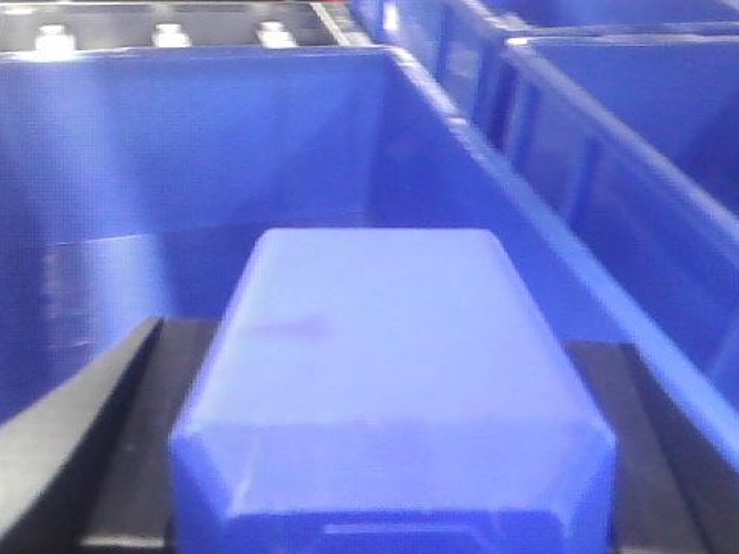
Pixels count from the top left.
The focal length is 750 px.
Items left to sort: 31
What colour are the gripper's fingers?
Black or dark grey
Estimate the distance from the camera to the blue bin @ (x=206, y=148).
Approximately 0.636 meters.
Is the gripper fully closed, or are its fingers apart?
Its fingers are apart, with one on each side of a block-like object.
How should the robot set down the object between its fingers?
Lower it gently until it is supported, then open the fingers slowly so it doesn't drop.
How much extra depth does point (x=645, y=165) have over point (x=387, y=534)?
Point (x=645, y=165) is 0.465 meters farther back.
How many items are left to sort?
There are 31 items left to sort.
